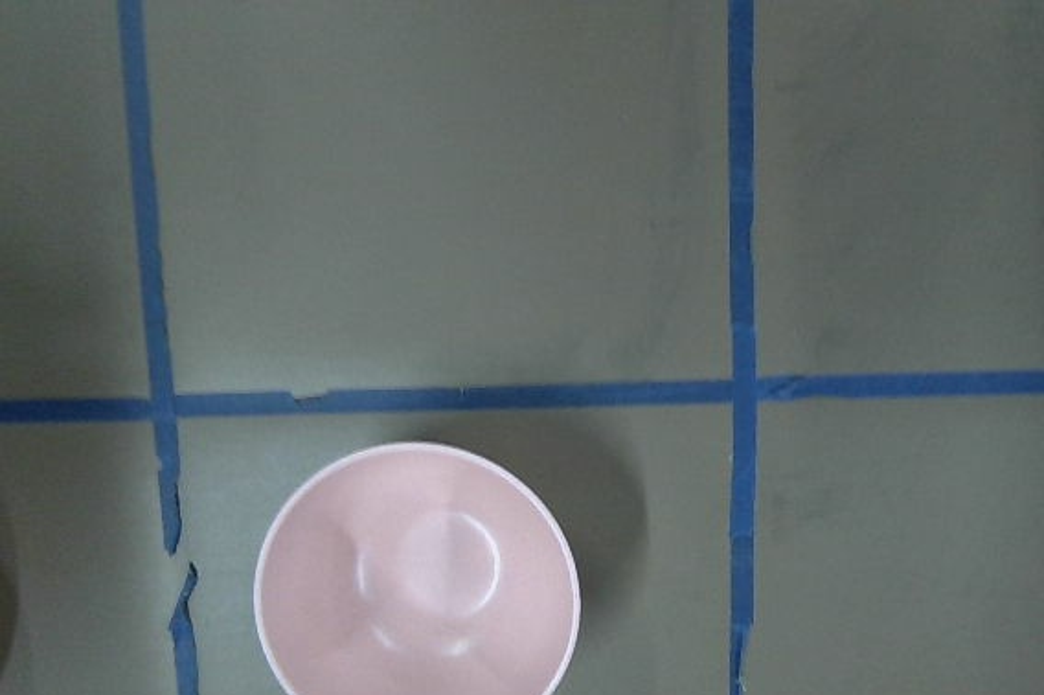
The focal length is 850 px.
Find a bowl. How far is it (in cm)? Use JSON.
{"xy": [418, 598], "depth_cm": 36.1}
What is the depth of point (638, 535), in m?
0.361
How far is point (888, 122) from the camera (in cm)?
33.6
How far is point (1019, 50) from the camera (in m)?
0.331
